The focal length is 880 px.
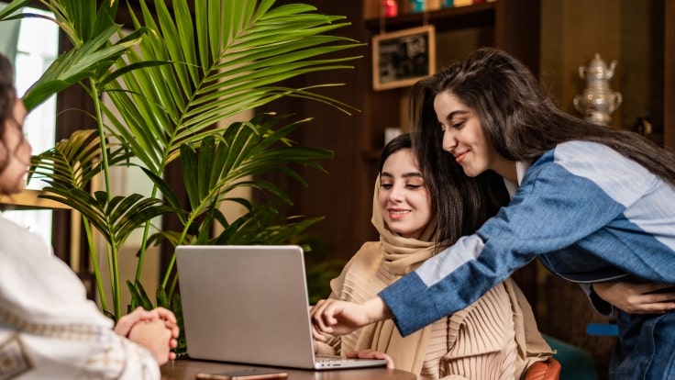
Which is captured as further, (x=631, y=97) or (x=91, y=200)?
(x=631, y=97)

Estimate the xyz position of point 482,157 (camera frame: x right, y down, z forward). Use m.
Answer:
(0.34, -0.08, 2.05)

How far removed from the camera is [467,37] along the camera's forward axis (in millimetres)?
4555

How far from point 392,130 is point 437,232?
2136mm

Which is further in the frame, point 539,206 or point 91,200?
point 91,200

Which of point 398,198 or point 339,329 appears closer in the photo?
point 339,329

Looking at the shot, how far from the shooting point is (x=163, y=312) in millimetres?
1589

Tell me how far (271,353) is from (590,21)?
3.01m

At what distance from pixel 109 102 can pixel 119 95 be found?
2061mm

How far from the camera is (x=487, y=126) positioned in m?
2.00

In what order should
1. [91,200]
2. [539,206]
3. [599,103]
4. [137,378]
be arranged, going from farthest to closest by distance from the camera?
[599,103], [91,200], [539,206], [137,378]

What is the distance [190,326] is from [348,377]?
1.35ft

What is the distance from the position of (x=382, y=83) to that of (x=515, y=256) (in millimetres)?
2727

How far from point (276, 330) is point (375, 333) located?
65cm

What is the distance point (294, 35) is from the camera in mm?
2203

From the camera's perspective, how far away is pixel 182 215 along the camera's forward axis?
2.29 m

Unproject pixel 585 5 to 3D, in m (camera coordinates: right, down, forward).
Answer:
(1.19, -0.88, 4.19)

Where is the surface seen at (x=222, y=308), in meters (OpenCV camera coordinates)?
(-0.23, 0.24, 1.77)

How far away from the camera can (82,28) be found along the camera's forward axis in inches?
79.3

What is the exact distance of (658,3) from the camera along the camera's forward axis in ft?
13.4

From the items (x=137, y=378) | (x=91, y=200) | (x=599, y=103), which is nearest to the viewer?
(x=137, y=378)

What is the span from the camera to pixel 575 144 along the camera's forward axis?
6.01 ft

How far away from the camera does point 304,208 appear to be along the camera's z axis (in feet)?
15.2
